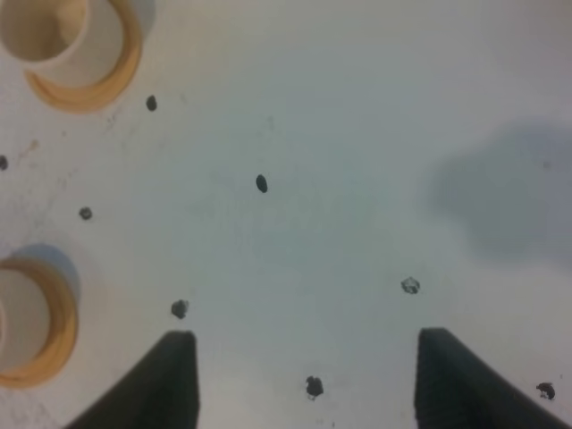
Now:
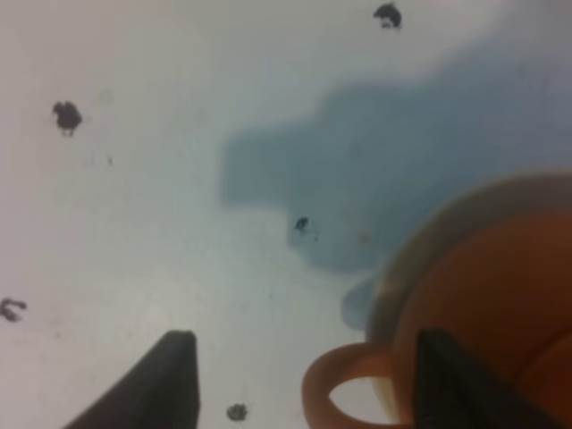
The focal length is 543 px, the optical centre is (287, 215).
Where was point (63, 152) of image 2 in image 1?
[305, 409]
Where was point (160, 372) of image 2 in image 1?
on the gripper
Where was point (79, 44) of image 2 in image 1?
[336, 347]
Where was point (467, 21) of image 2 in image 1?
out of view
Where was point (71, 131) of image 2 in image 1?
[313, 398]
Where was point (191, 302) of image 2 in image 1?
out of view
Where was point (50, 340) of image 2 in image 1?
out of view
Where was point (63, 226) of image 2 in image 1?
out of view
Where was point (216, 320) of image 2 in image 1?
out of view
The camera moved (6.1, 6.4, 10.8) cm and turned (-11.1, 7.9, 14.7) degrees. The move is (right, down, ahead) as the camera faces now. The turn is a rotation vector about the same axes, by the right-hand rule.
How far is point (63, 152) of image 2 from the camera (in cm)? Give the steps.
Same point in image 1: (305, 409)
Lens distortion: small
Corrected for the turn = (305, 409) rotated by (11.1, -7.9, -14.7) degrees = (265, 297)
Disparity in x = 265 − 63 = 202 px
Pixels from centre = 265 − 287 = -22 px
Depth = (focal length × move right − pixels from centre × move ahead) / disparity = (543 × 6.1 − (-22) × 10.8) / 202 = (3312.3 − (-237.6)) / 202 = 3549.9 / 202 = 17.6 cm
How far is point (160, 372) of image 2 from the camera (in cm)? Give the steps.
Same point in image 1: it moves with the camera, so can't triangulate
Estimated depth ≈ 9.6 cm
